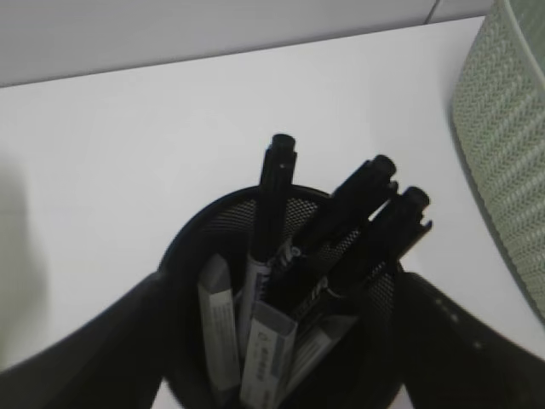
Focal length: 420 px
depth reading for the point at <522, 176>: 20.6 cm
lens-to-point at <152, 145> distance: 25.8 cm
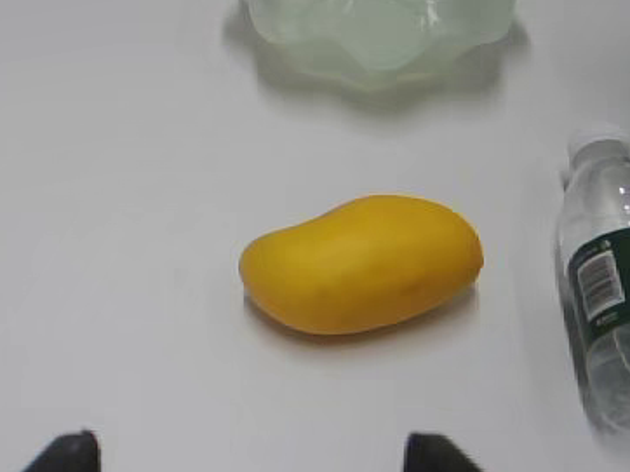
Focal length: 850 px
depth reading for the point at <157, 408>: 39.3 cm
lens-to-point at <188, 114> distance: 54.1 cm
